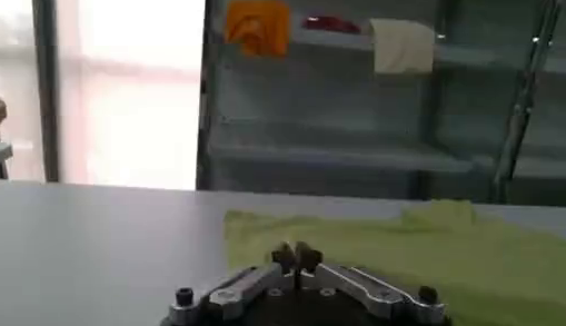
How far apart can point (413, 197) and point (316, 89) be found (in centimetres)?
64.8

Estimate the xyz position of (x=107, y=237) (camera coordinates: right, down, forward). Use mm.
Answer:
(-204, 86, 417)

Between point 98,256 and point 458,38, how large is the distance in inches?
58.17

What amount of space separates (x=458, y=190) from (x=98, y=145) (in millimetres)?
1540

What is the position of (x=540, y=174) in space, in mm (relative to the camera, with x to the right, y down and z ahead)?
(942, 41, 1357)

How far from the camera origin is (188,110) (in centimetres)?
163.8

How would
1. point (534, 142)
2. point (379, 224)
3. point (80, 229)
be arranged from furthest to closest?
point (534, 142) → point (379, 224) → point (80, 229)

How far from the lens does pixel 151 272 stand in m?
0.365

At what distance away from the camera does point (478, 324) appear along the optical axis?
0.346m

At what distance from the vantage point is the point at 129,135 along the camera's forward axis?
5.425 ft

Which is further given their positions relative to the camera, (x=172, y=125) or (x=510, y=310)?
(x=172, y=125)

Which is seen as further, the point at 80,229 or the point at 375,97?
the point at 375,97

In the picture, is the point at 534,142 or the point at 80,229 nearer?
the point at 80,229

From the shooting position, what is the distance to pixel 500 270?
17.71 inches

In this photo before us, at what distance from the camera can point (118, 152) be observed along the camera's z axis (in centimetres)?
167.3

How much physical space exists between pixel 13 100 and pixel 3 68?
0.138 m

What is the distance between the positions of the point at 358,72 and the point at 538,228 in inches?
40.27

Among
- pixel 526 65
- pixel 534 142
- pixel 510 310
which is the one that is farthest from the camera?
pixel 534 142

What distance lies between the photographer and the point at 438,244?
50.0 centimetres

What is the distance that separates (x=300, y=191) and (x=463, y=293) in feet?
3.905

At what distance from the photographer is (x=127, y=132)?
1652 millimetres

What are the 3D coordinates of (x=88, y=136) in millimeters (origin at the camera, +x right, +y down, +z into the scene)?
(-887, -122, 1641)

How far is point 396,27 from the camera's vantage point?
1.116 meters
